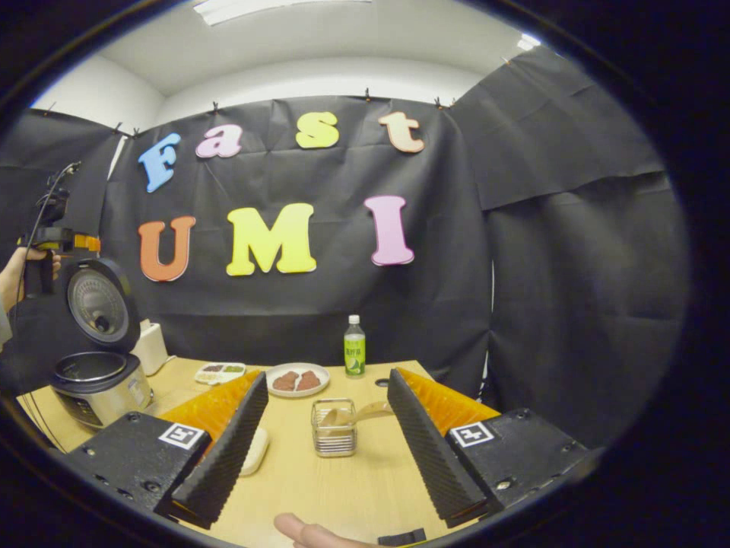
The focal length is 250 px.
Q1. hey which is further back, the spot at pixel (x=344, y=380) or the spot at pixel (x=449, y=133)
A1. spot at pixel (x=449, y=133)

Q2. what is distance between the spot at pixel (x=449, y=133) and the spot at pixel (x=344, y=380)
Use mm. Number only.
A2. 1207

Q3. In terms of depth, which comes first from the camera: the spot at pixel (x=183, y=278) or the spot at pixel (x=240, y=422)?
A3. spot at pixel (x=240, y=422)

